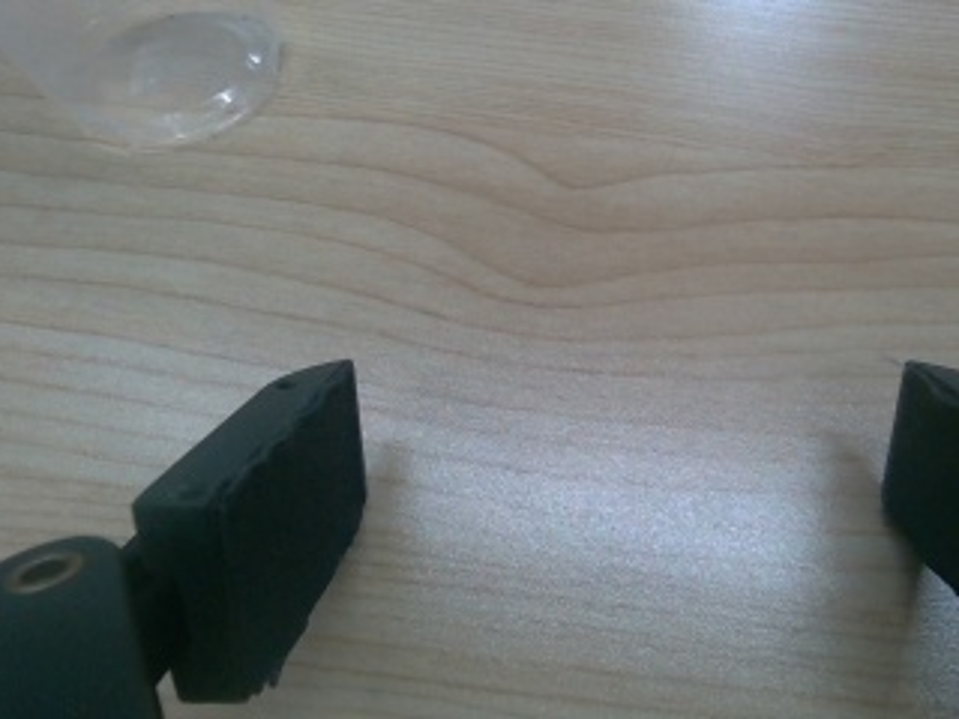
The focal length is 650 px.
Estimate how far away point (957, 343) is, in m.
0.12
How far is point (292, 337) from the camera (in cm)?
11.5
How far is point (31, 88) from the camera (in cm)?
14.6
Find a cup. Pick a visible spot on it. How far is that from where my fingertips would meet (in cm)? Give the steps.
Where the fingertips would meet: at (619, 408), depth ≈ 11.2 cm
Cup: at (157, 67), depth ≈ 14.8 cm
Ahead = object depth − fingertip depth = 14.8 − 11.2 = 3.6 cm
Right of the fingertips ≈ -10.3 cm
Down from the fingertips ≈ -7.6 cm
Straight-line distance = √(ahead² + right² + down²) = √(3.6² + (-10.3)² + (-7.6)²) = 13.3 cm
